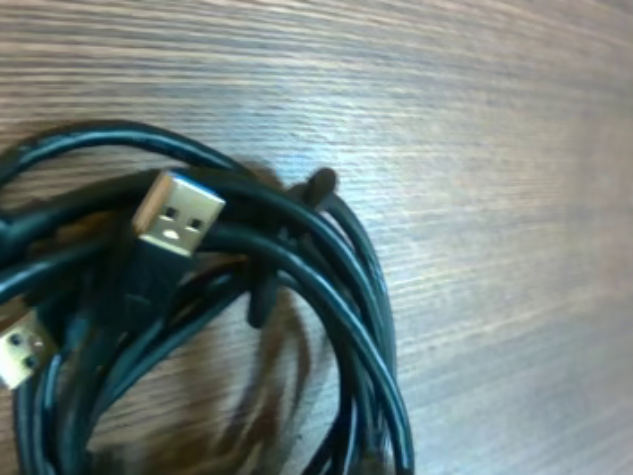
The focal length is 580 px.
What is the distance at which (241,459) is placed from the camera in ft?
0.578

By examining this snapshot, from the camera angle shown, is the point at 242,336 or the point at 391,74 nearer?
the point at 242,336

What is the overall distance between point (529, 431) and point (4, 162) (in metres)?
0.281

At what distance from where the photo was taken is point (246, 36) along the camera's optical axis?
158 millimetres

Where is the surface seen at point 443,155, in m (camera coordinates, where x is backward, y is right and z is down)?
(-0.224, 0.046, -0.030)

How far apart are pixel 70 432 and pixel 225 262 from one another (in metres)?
0.056

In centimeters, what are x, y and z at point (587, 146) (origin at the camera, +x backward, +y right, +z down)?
(-30.0, 12.9, -4.4)

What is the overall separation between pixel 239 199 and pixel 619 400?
0.342 meters

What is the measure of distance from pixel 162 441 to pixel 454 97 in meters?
0.158

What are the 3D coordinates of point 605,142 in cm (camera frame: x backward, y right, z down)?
(-31.2, 14.3, -4.7)

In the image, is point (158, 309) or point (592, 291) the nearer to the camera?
point (158, 309)

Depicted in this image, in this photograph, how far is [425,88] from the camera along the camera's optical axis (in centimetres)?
21.2

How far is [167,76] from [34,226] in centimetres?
5.8

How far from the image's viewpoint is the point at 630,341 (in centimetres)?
37.7

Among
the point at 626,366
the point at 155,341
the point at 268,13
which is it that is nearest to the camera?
the point at 155,341

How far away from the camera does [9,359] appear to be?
107mm

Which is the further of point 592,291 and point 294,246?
point 592,291

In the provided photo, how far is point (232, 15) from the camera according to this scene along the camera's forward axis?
155 millimetres

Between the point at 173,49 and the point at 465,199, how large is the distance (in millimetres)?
135

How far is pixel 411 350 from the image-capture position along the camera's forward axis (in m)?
0.227

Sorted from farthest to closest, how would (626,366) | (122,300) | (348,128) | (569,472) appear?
(626,366) > (569,472) > (348,128) > (122,300)

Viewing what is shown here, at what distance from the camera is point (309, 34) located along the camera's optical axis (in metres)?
0.173

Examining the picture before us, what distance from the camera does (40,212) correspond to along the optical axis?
0.104m
